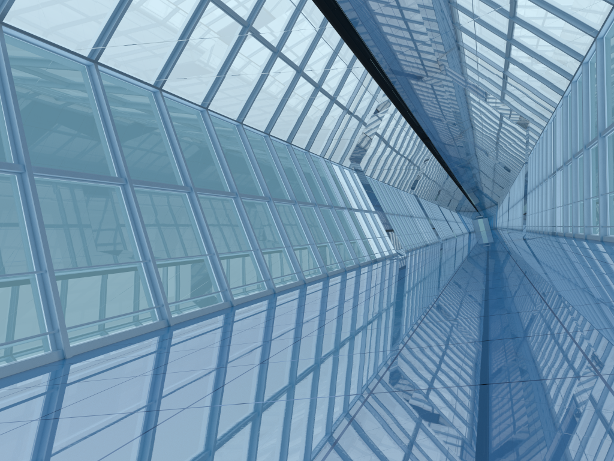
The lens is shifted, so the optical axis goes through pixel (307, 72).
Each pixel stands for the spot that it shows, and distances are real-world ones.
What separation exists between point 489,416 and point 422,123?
12467 millimetres

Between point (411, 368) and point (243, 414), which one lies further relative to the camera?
point (411, 368)

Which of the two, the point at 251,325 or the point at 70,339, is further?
the point at 70,339

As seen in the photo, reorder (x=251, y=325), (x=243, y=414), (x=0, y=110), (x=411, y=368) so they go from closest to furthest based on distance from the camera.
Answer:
(x=243, y=414) → (x=411, y=368) → (x=251, y=325) → (x=0, y=110)

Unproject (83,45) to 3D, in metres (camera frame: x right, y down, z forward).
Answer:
(-3.66, -0.43, 8.30)

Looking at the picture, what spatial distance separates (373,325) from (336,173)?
17.7 meters

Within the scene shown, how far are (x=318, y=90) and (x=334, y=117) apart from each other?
9.21 ft

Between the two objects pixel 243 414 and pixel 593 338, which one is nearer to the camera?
pixel 243 414

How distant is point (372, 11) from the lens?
6.93 metres

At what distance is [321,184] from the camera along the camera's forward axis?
768 inches

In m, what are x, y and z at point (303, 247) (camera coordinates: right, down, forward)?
(-0.24, 10.63, 30.88)

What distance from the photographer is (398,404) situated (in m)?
2.19

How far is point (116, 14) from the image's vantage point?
22.7 ft

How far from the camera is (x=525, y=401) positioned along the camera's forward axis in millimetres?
1984

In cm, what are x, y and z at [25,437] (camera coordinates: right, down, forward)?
(-145, 188, 262)

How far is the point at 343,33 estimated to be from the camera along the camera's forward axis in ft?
25.2

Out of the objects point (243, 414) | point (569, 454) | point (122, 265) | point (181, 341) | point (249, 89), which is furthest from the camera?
point (122, 265)

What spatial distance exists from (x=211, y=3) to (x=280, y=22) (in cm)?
103

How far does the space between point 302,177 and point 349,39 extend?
422 inches

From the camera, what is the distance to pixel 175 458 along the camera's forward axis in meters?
1.97

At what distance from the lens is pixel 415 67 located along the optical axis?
9647 millimetres

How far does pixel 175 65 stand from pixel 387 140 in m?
9.30

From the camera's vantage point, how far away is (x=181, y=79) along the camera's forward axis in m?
10.1
